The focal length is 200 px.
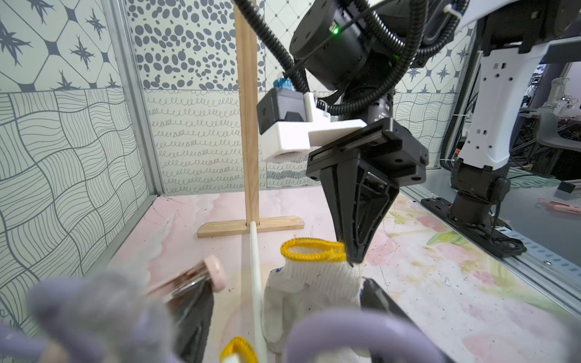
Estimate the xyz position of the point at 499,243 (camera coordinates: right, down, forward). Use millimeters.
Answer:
(430, 127, 410)

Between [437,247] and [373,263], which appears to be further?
[437,247]

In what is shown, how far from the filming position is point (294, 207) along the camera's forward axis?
0.53 m

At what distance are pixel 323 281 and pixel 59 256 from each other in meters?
0.40

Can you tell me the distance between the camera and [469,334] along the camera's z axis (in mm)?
269

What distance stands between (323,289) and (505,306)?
332 mm

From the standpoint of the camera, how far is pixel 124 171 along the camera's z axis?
1.583 feet

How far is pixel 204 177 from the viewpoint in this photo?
0.65 meters

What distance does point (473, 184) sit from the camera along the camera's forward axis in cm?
42.0

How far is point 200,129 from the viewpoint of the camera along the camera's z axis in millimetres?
589

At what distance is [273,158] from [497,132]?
1.466 ft

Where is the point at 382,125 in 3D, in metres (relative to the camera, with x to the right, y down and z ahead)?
(0.076, -0.038, 0.161)

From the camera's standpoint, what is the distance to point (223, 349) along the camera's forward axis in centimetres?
24.6

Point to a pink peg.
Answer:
(208,273)

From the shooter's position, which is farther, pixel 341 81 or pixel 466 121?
pixel 466 121

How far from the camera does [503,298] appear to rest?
12.40 inches

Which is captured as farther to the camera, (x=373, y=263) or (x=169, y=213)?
(x=169, y=213)

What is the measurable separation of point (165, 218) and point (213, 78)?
0.35 metres
